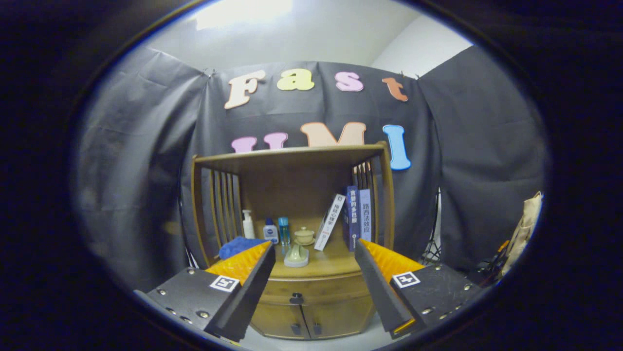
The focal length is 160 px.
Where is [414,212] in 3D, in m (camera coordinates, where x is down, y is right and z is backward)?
(0.204, 0.579, -0.779)

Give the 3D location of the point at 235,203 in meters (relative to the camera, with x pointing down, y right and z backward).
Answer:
(0.107, -0.354, -0.646)

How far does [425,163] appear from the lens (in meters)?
0.80

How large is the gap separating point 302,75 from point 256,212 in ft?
3.27

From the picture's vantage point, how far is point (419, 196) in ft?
2.58

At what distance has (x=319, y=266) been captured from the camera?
1.351 feet

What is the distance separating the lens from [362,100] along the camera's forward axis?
0.83 m

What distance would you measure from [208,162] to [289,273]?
1.420 feet

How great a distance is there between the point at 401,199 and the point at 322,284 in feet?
2.16

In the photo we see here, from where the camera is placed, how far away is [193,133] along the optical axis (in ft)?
2.25

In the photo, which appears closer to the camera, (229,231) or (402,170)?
(229,231)

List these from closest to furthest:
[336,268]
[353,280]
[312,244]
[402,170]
[353,280], [336,268], [312,244], [402,170]

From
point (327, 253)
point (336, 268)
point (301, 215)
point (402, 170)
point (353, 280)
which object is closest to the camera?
point (353, 280)

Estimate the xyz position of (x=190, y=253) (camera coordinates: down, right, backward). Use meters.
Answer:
(0.445, -0.678, -0.572)

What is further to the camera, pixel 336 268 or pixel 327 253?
pixel 327 253

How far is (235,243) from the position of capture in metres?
0.47

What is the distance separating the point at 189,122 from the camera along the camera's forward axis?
0.65 m

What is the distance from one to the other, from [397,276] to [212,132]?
1.01 m

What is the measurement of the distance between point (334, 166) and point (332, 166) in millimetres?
22

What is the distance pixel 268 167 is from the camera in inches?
22.95

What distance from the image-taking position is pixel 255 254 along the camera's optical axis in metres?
0.11

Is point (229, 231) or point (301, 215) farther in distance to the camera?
point (301, 215)

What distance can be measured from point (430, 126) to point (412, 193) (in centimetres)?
60.0
